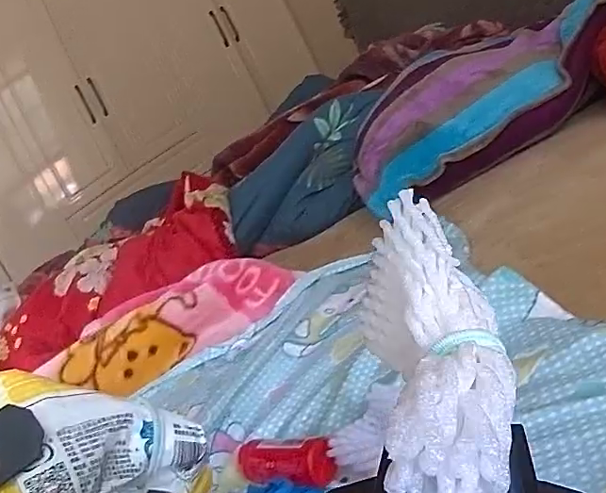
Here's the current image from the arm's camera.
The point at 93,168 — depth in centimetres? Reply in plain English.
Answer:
I'd say 275 cm.
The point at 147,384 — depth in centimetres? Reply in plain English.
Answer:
I'd say 67 cm.
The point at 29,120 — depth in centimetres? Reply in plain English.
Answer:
I'd say 258 cm.
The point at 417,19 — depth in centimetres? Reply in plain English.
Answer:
I'd say 192 cm.
